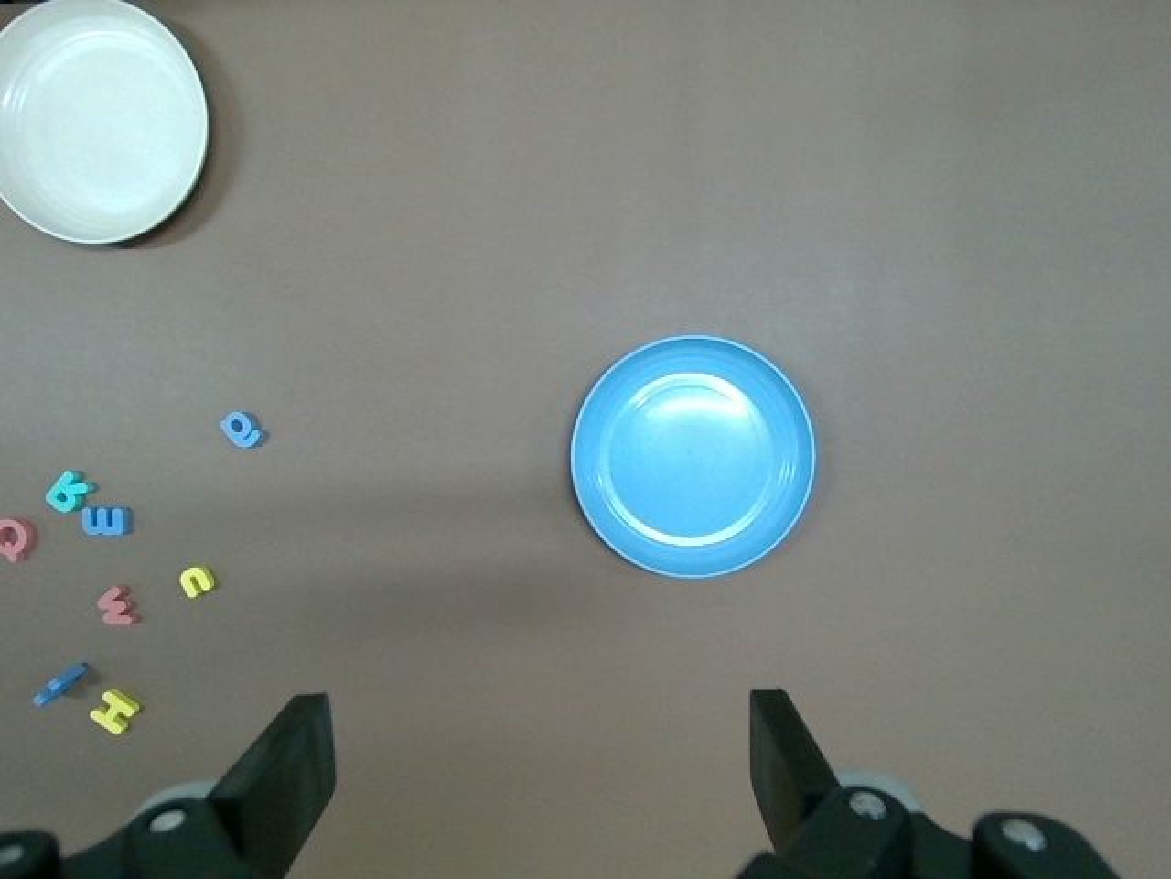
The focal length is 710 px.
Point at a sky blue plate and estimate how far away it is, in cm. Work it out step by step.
Position in the image: (692, 453)
Edges: (571, 456), (815, 456)
Apparent size = 815 - 571 = 244 px
Real size ≈ 19.7 cm
Depth = focal length × real size / apparent size = 710 × 19.7 / 244 = 57.3 cm
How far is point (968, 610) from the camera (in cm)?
59.5
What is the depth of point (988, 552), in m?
0.591
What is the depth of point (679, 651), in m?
0.607
